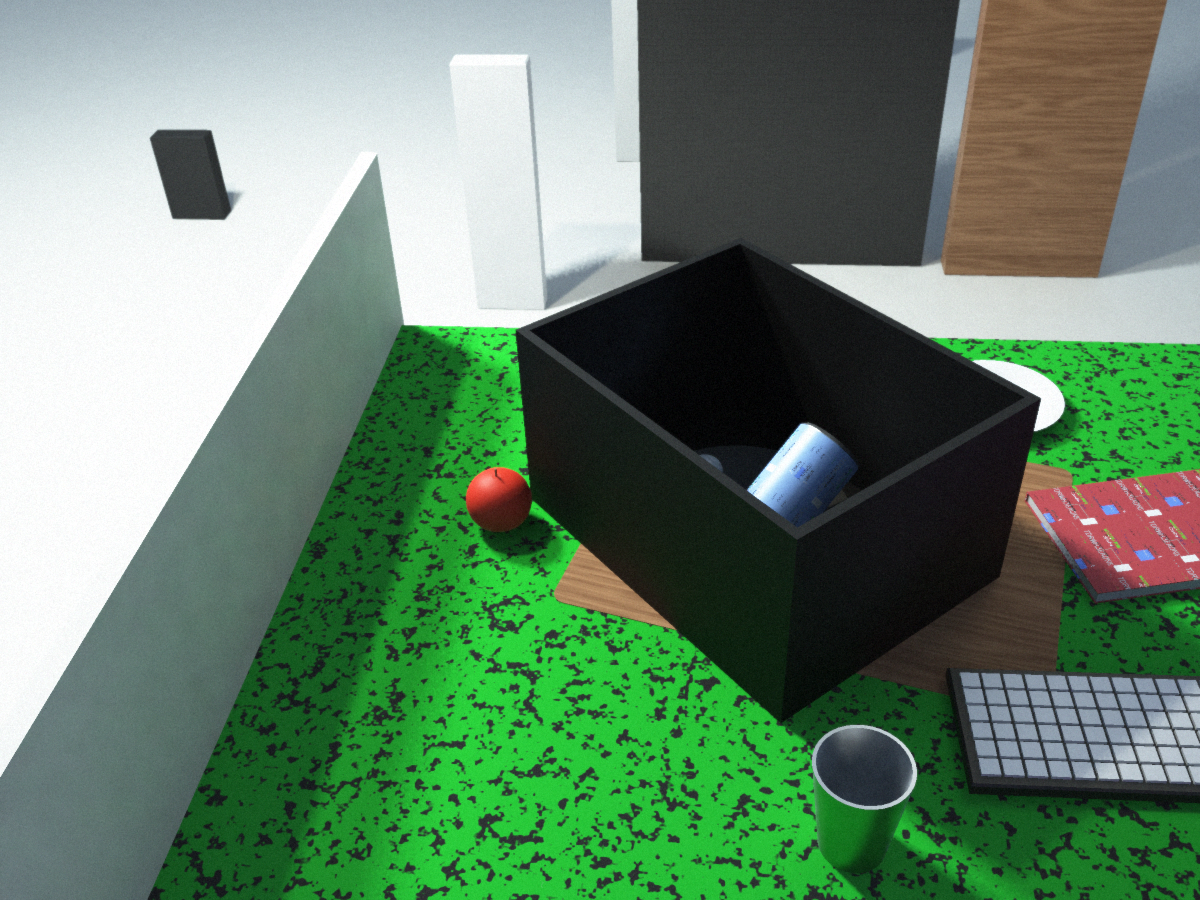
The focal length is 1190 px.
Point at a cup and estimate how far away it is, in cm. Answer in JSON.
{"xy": [860, 780], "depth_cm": 95.5}
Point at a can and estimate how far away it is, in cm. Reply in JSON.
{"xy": [805, 474], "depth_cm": 118.1}
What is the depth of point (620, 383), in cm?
129.9
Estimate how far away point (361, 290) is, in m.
1.44
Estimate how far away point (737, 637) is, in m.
1.06
